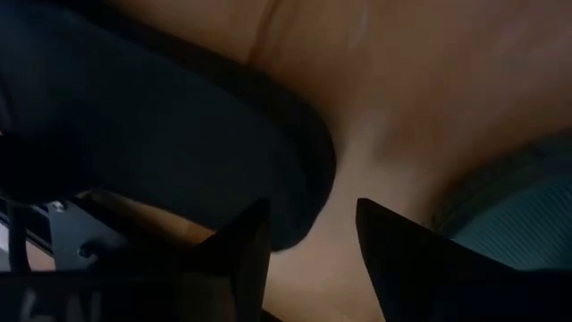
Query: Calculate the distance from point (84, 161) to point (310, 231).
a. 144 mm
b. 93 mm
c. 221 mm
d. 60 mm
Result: a. 144 mm
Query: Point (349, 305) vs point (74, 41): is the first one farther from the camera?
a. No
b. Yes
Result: b. Yes
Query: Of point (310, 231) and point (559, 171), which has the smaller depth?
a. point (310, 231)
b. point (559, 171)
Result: b. point (559, 171)
